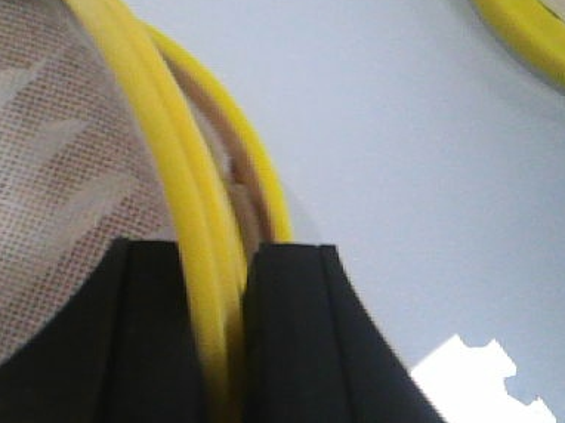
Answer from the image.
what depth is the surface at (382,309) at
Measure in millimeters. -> 309
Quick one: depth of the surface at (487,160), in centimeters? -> 33.1
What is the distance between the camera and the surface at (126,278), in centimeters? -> 10.2
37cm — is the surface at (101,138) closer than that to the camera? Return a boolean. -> true
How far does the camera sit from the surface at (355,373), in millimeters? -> 88
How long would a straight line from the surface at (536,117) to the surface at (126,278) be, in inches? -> 11.0
